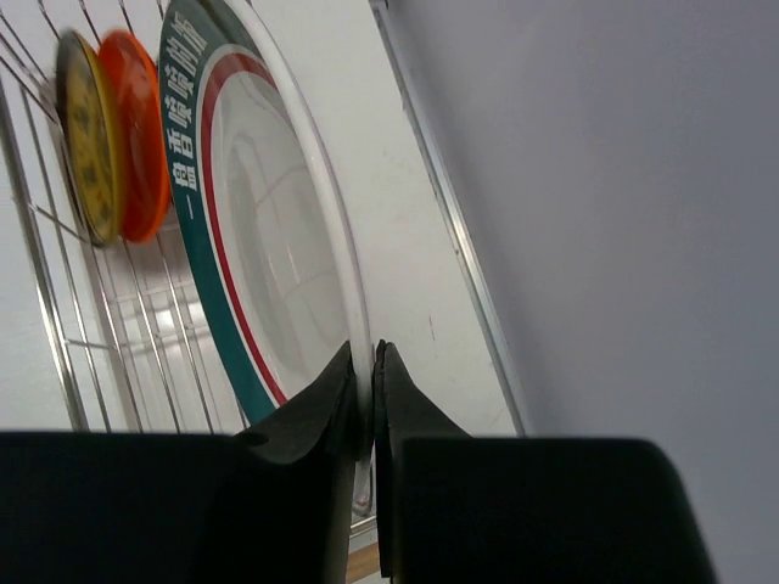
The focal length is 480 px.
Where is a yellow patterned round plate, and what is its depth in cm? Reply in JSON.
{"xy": [82, 82], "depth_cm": 34.7}
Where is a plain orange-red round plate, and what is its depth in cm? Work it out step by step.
Position in the image: (130, 69)
Opposite edges: (123, 31), (150, 237)
Size in pixels = sqrt((150 - 123)**2 + (237 - 31)**2) = 208 px
True size ~ 13.8 cm
Distance = focal length * true size / size in pixels = 480 * 13.8 / 208 = 31.8 cm
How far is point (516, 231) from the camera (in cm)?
48.6
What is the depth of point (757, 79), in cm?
26.3
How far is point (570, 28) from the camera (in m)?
0.363
